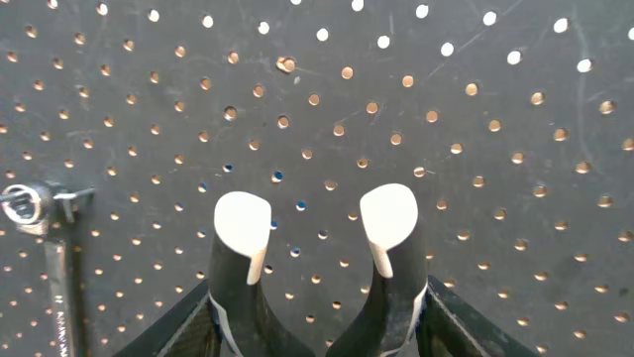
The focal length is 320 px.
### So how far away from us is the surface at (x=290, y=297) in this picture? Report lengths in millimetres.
Roughly 183 mm.

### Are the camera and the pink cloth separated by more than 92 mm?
Not found.

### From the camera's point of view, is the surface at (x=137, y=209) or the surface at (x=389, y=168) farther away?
The surface at (x=137, y=209).

